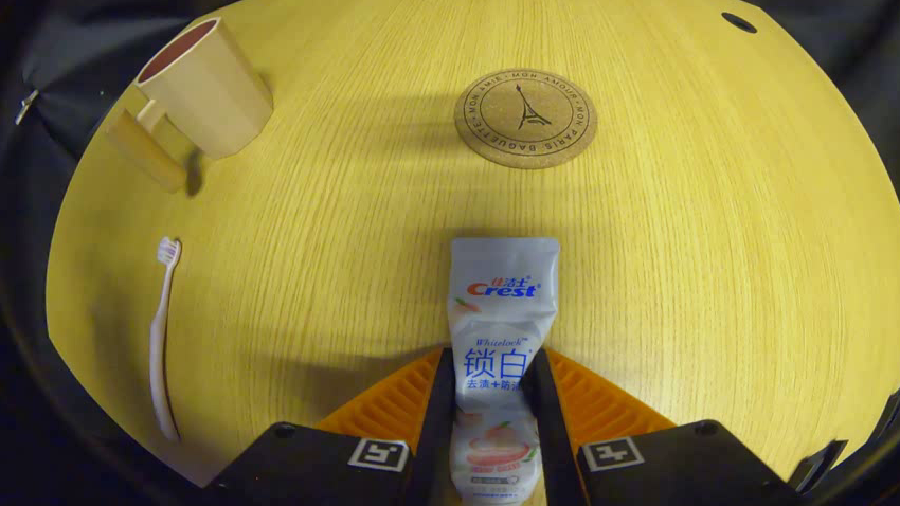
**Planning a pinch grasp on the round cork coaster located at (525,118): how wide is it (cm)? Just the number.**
9.6

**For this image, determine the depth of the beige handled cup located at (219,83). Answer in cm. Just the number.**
15.8

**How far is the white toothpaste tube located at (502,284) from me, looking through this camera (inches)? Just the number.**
5.2

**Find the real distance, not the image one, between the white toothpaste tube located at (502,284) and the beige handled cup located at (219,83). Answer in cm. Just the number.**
23.0

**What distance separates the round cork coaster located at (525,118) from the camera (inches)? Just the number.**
8.5

